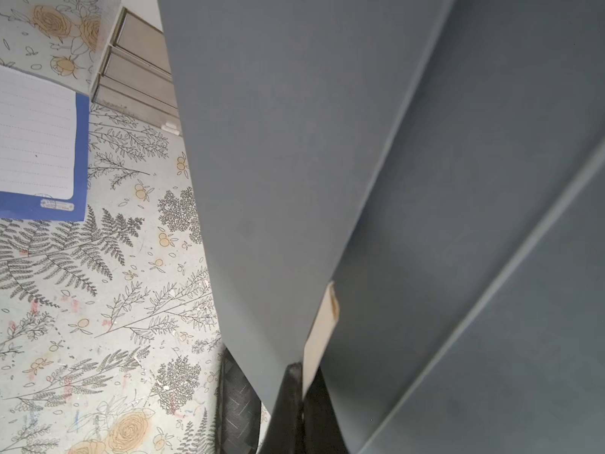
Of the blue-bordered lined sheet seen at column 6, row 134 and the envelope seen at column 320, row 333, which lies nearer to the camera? I'd say the envelope.
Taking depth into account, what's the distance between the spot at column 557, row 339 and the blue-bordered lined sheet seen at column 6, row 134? Approximately 37.3cm.
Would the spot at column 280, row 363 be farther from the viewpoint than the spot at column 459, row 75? yes
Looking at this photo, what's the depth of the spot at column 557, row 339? The depth is 4.3cm.
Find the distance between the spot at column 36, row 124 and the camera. The spot at column 36, row 124 sits about 24.1cm away.
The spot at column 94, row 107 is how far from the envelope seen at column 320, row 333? roughly 34.2cm
